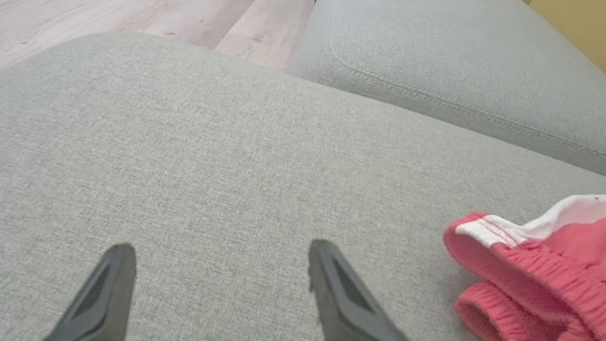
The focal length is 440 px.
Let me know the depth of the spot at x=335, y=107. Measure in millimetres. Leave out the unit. 394
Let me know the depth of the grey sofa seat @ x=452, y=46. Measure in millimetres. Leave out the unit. 698
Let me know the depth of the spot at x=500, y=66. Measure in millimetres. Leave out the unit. 693
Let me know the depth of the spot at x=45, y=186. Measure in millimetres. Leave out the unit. 213
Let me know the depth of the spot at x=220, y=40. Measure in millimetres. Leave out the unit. 1458
